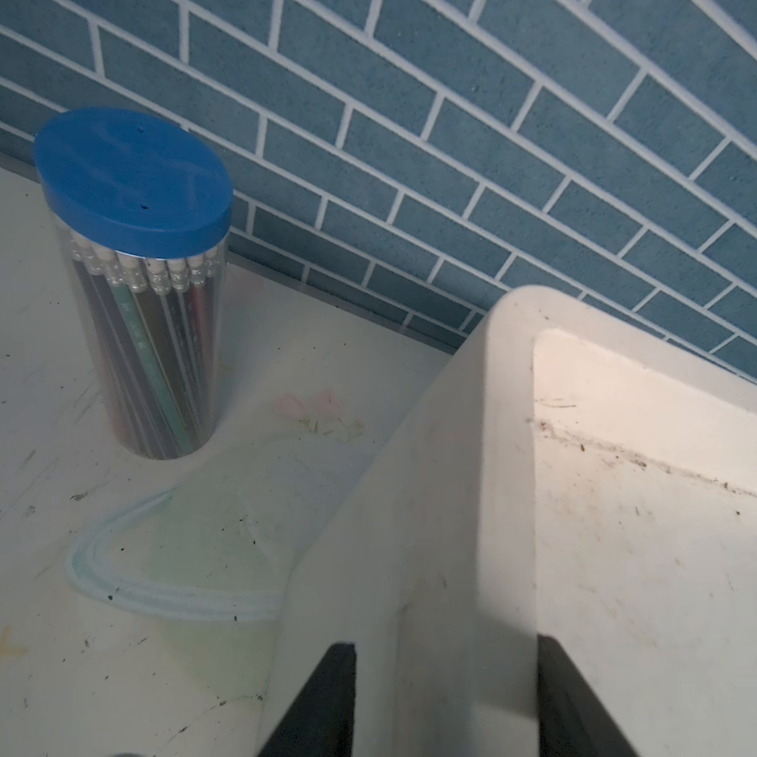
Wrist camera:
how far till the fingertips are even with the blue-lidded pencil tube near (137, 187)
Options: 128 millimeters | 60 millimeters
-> 128 millimeters
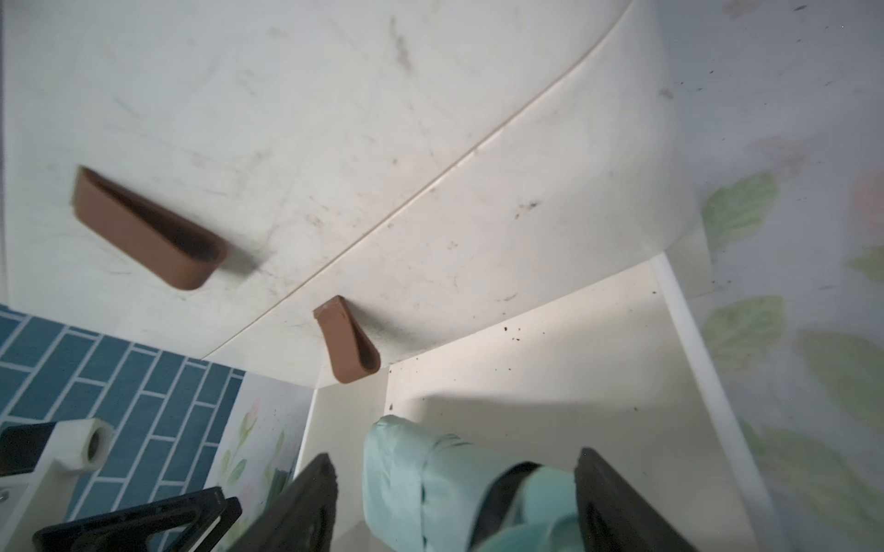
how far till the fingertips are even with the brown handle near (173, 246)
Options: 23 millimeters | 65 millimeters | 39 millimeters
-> 23 millimeters
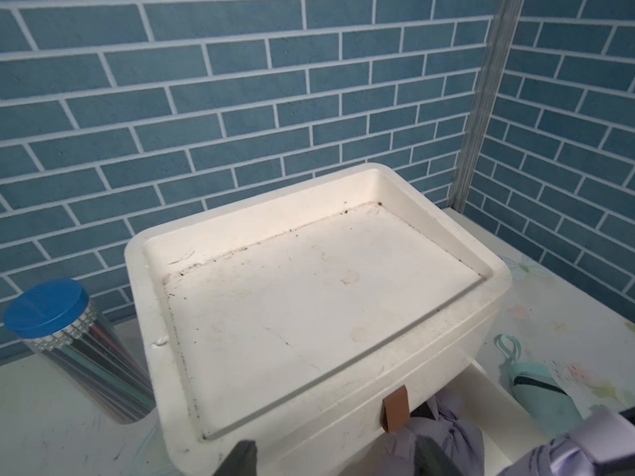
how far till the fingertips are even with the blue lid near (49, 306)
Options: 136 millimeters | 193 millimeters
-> 193 millimeters
